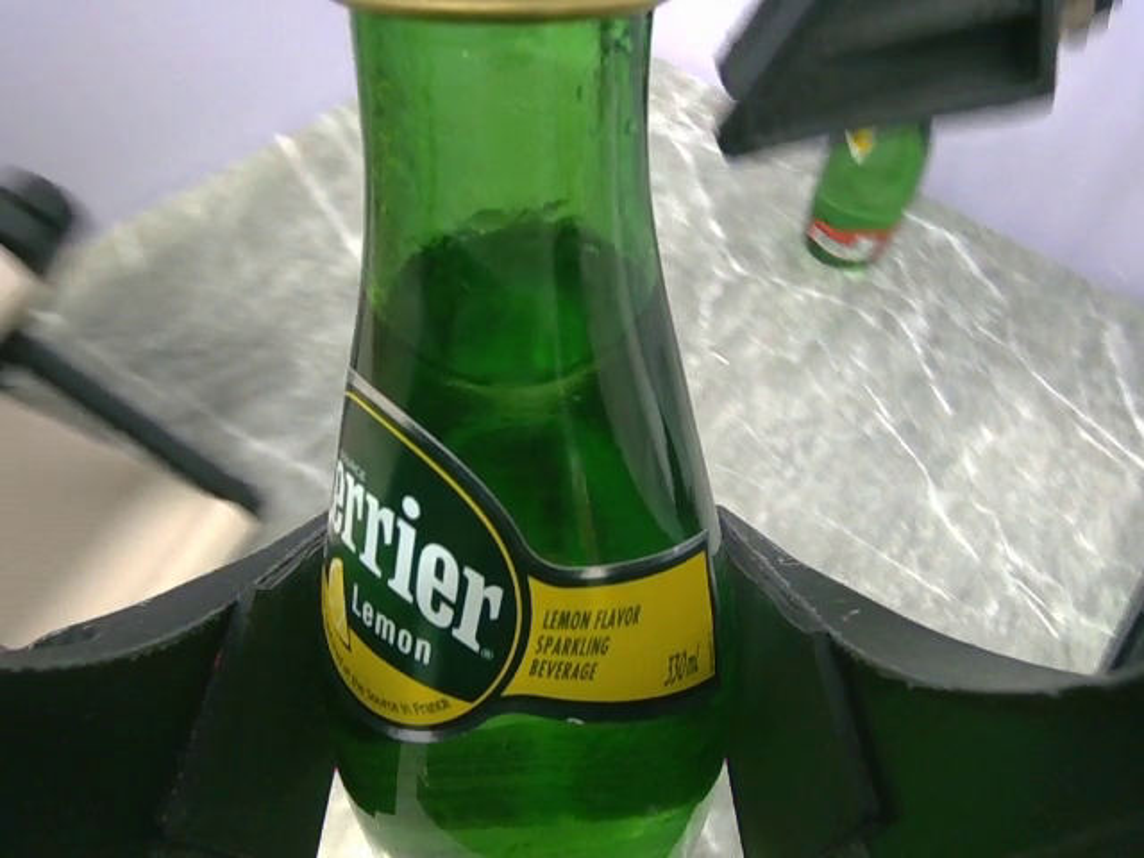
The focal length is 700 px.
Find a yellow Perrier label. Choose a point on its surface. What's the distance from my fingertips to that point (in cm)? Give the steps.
Where the fingertips would meet: at (541, 517), depth ≈ 14.9 cm
Yellow Perrier label: at (454, 630), depth ≈ 7.2 cm
Ahead = object depth − fingertip depth = 7.2 − 14.9 = -7.7 cm
Right of the fingertips ≈ -0.6 cm
Down from the fingertips ≈ 0.3 cm
Distance = √(ahead² + right² + down²) = √((-7.7)² + (-0.6)² + 0.3²) = 7.7 cm
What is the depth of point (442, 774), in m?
0.084
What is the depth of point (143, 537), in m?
0.381
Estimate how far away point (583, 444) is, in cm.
7.0
